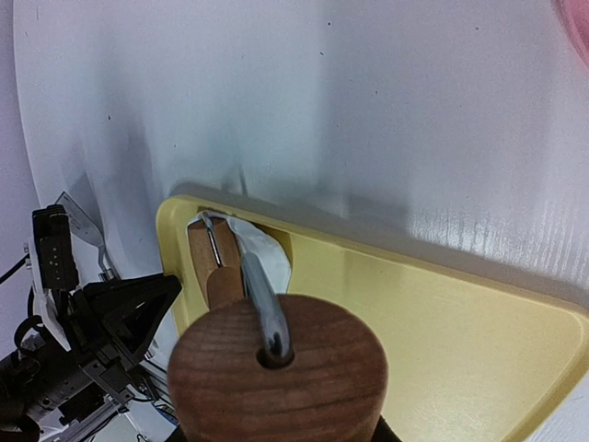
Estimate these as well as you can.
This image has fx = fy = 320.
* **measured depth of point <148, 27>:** 19.4 centimetres
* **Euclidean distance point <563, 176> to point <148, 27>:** 28.0 centimetres
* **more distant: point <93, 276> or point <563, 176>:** point <93, 276>
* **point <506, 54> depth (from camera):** 10.7 centimetres
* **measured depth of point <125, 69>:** 22.1 centimetres
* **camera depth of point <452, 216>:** 14.5 centimetres
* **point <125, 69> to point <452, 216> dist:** 26.2 centimetres
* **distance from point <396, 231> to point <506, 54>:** 10.4 centimetres
